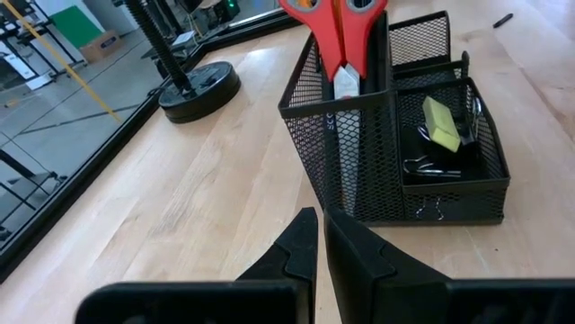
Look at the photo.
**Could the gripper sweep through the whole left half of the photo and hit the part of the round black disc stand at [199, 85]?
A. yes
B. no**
A

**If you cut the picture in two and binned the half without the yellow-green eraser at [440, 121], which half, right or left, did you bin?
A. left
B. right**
A

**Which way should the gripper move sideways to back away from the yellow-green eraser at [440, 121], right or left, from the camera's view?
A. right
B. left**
B

